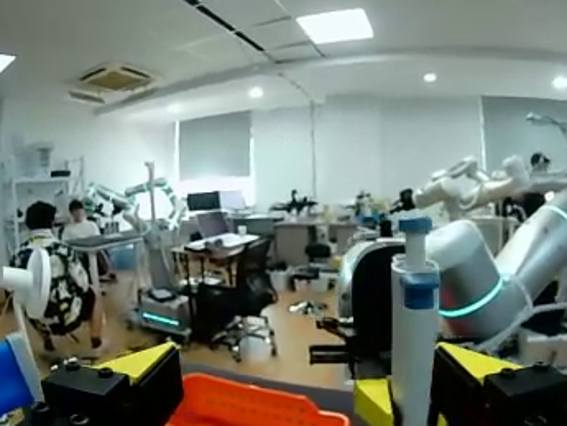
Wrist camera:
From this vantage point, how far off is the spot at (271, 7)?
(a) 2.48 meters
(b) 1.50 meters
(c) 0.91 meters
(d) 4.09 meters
(a) 2.48 meters
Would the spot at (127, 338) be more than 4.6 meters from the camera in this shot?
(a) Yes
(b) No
(b) No
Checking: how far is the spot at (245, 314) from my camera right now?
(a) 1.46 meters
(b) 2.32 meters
(b) 2.32 meters
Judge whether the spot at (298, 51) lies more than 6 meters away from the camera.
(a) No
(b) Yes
(a) No
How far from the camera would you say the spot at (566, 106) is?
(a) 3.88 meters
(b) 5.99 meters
(a) 3.88 meters
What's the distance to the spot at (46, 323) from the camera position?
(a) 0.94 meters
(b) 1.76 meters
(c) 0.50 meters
(b) 1.76 meters
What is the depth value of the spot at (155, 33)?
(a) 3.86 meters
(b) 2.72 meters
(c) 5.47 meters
(b) 2.72 meters
